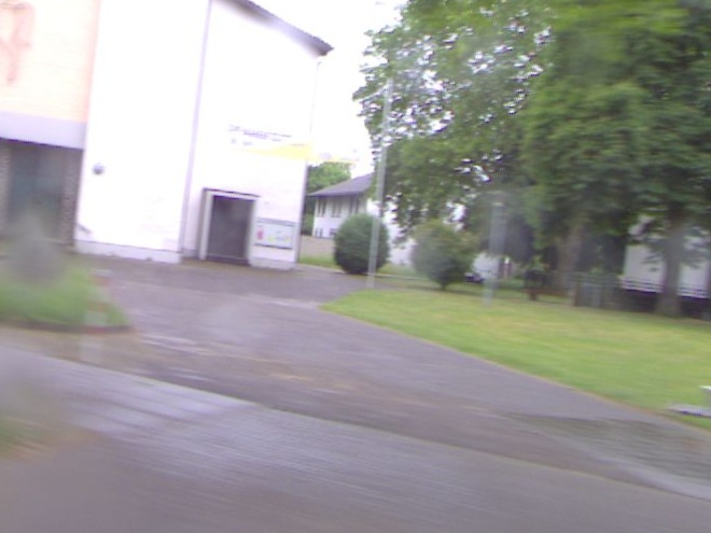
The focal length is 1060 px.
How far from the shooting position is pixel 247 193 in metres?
45.6

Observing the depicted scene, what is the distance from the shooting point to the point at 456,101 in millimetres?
55464

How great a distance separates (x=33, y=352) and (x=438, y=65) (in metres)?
43.2

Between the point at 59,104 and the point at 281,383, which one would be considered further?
the point at 59,104

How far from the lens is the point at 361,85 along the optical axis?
60.6 meters

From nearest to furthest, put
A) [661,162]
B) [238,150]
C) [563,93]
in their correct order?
[661,162], [563,93], [238,150]

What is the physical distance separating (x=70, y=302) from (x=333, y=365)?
4.03 metres

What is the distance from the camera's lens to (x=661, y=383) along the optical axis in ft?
53.9

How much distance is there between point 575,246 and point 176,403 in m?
49.0

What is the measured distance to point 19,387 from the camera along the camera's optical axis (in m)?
8.60

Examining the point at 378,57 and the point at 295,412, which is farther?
the point at 378,57

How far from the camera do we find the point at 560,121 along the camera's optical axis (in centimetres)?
3359

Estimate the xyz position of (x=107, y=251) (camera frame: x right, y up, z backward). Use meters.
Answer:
(-8.63, 0.49, -36.10)

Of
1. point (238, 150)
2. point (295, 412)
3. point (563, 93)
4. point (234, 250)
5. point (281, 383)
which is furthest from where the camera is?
point (234, 250)

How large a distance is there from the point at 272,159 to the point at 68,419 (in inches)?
1522

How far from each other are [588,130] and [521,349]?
13.8 metres

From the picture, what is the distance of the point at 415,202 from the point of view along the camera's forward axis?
198 feet

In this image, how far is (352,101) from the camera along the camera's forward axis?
6051cm

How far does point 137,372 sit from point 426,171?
43.7 meters

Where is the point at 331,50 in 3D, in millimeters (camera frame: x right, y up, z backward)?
(-1131, 8925, -46044)

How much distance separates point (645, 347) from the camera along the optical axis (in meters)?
21.9

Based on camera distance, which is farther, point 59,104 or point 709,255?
point 709,255

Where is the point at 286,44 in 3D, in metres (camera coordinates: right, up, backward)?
(-3.09, 9.18, -45.89)
